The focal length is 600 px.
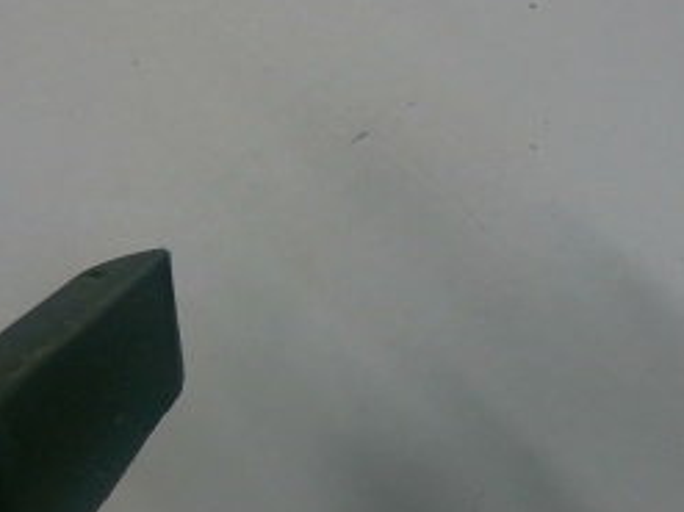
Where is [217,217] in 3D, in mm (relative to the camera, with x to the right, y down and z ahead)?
(-32, -10, 159)

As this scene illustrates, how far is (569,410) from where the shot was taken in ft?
0.450

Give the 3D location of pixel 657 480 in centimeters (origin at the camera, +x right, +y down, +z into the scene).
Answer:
(7.1, 5.1, 13.1)

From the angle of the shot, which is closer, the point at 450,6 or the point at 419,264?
the point at 419,264

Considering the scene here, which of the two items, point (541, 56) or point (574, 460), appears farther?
point (541, 56)

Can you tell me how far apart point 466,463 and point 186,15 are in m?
0.151

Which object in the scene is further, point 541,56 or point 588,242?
point 541,56

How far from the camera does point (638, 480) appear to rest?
13.1 cm

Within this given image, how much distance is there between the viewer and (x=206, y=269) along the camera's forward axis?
15.3cm

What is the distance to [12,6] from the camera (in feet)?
0.620

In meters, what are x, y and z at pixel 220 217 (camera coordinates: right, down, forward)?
(-0.031, -0.010, 0.159)

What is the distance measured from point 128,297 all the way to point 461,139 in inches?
4.36

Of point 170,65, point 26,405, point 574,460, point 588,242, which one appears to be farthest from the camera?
point 170,65

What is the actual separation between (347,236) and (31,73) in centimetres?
10.4

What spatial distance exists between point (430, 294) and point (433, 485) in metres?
0.044

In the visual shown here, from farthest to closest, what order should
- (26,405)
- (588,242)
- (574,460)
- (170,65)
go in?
1. (170,65)
2. (588,242)
3. (574,460)
4. (26,405)

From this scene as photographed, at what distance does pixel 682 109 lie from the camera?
17.1 centimetres

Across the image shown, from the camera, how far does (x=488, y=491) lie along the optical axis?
0.131m

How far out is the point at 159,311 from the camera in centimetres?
9.1

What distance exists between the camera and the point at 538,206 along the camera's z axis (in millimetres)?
159

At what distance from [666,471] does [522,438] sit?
0.034 m

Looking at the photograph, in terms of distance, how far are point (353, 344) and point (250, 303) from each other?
27 mm

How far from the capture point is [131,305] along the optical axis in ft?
0.275
